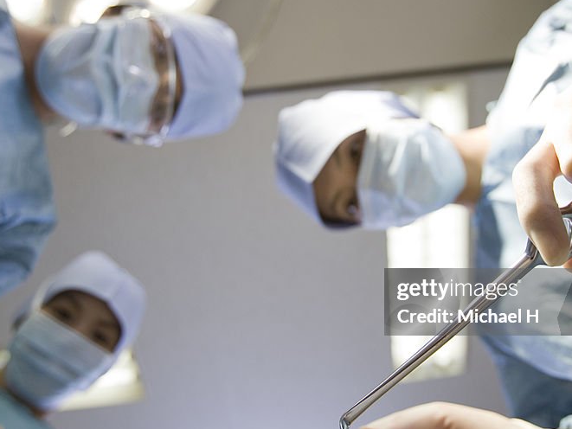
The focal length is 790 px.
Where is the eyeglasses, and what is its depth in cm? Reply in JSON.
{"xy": [166, 83], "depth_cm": 89.9}
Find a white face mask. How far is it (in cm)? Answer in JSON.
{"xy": [101, 73], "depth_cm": 84.8}
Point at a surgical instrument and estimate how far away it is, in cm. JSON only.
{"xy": [512, 275], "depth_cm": 52.0}
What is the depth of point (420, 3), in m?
1.046
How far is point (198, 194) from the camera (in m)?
1.061
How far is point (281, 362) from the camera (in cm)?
106.7
